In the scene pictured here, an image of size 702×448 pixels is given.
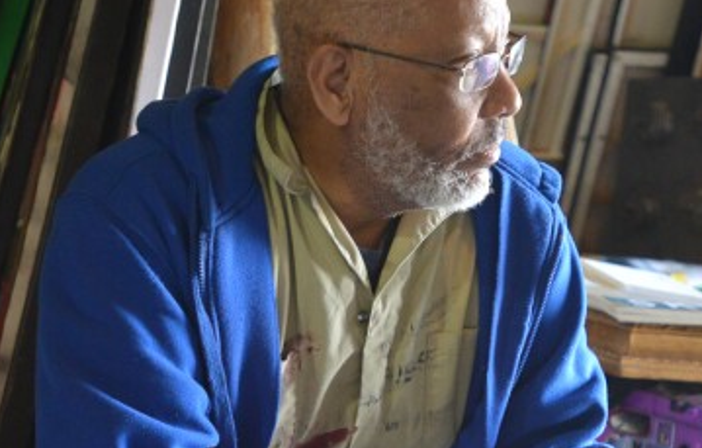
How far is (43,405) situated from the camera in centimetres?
158

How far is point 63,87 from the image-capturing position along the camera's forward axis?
102 inches

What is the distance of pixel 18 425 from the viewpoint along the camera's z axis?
8.17 feet

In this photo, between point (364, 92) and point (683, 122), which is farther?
point (683, 122)

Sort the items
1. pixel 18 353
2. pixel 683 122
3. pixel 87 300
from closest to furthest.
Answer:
pixel 87 300
pixel 18 353
pixel 683 122

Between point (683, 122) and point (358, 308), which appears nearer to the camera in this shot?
point (358, 308)

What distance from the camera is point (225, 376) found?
1654 millimetres

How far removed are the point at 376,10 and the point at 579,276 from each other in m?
0.48

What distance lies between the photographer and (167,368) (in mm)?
1538

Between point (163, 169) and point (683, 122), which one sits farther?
point (683, 122)

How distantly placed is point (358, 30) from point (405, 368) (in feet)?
1.44

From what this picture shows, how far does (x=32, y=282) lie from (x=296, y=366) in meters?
0.91

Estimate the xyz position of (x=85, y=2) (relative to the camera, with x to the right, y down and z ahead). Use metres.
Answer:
(-0.47, -0.39, 2.62)

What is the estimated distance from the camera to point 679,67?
15.1 ft

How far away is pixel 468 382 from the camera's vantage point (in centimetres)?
185

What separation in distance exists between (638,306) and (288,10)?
2.93 feet

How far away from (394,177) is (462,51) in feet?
0.59

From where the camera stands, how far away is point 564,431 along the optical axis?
1.85 m

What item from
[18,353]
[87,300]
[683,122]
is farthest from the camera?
[683,122]

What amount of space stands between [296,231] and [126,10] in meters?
0.97

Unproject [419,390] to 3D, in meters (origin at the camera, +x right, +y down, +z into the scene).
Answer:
(0.09, 0.22, 1.84)

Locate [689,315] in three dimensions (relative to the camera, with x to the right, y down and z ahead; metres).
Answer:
(0.58, 0.16, 2.34)

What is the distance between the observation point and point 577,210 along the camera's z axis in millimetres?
4465
